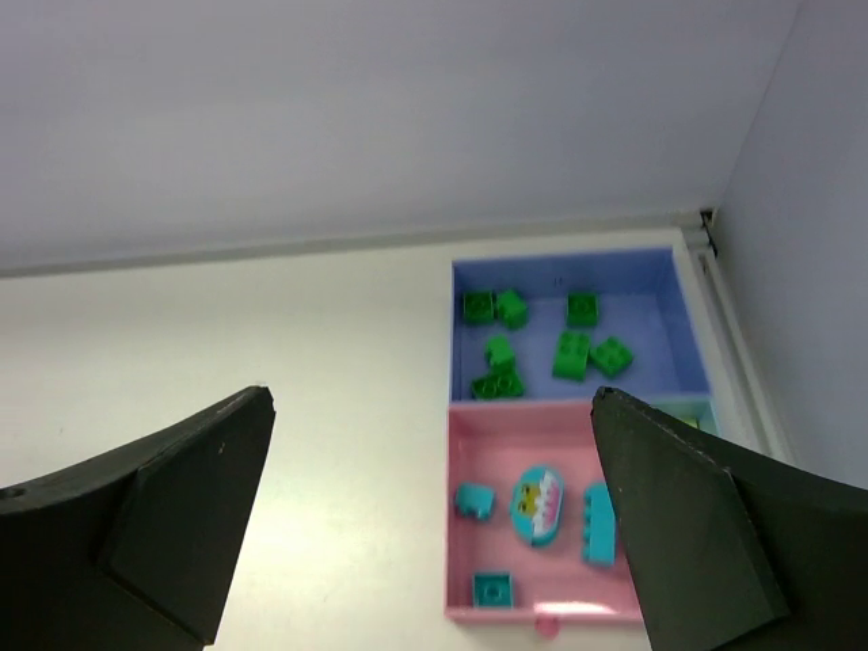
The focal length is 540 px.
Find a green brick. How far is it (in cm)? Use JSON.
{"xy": [610, 356], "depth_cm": 53.1}
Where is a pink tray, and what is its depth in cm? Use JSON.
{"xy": [498, 440], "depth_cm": 51.6}
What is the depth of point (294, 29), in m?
0.509
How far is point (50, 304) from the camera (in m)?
0.719
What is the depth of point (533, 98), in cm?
55.9
